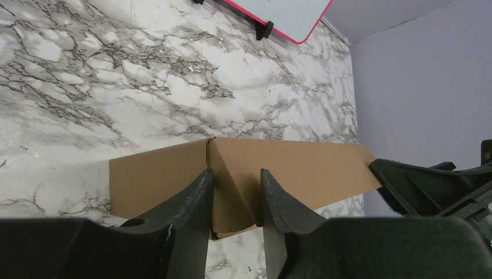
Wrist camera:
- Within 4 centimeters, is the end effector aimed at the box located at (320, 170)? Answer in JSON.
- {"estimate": false}
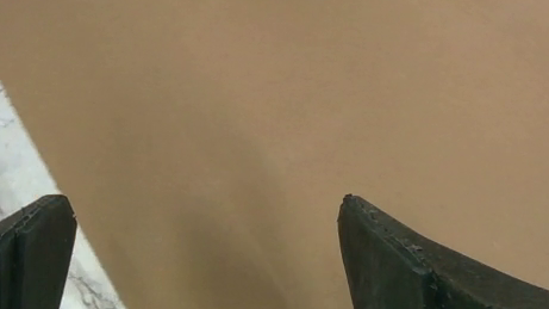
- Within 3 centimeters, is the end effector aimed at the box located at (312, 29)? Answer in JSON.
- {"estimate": false}
